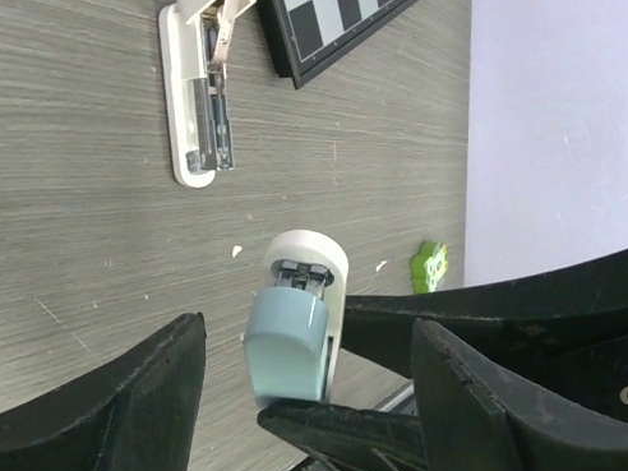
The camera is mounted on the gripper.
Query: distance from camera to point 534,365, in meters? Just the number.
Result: 0.189
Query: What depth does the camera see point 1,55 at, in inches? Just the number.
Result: 9.7
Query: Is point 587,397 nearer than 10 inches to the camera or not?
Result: yep
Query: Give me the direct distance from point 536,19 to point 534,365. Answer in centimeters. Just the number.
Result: 70.2
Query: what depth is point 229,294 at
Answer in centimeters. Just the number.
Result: 38.2
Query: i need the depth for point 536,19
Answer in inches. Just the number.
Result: 29.9
